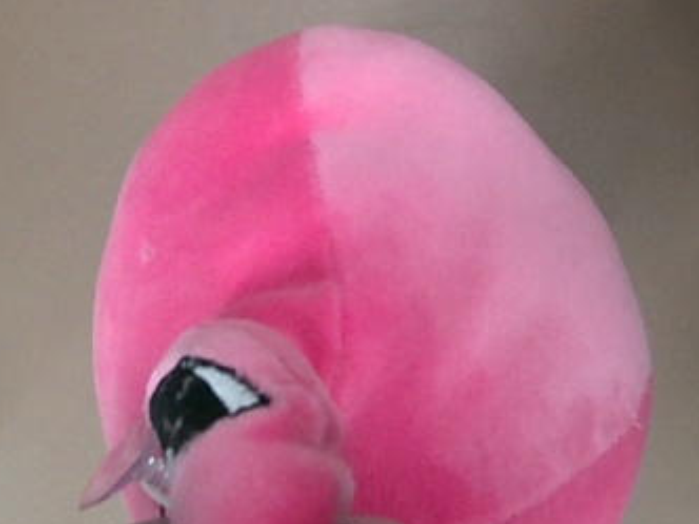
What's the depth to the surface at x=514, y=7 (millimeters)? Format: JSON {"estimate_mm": 436}
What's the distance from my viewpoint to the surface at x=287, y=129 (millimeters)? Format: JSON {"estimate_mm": 166}
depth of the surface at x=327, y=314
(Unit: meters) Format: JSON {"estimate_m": 0.158}
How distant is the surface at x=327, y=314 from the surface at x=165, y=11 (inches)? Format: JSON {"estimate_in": 15.4}
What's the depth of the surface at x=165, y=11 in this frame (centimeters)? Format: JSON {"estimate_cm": 49.4}
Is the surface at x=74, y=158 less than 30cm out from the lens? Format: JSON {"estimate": false}
